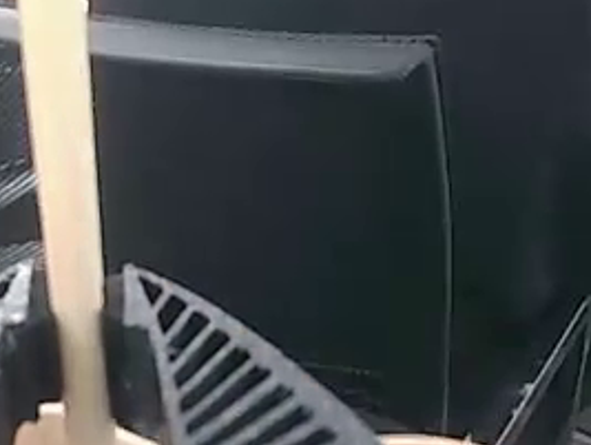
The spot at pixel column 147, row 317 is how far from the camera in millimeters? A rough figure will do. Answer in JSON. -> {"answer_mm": 120}
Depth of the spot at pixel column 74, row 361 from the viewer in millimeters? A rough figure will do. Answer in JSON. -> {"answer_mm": 129}
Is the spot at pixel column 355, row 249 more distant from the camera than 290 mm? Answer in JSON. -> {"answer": true}
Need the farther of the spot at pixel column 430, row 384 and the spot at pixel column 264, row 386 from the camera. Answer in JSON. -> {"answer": "spot at pixel column 430, row 384"}
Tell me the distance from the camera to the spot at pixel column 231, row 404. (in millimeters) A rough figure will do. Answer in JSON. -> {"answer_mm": 106}
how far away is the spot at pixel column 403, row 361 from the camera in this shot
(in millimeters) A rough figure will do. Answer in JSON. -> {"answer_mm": 594}
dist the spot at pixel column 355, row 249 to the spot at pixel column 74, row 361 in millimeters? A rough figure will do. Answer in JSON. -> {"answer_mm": 421}
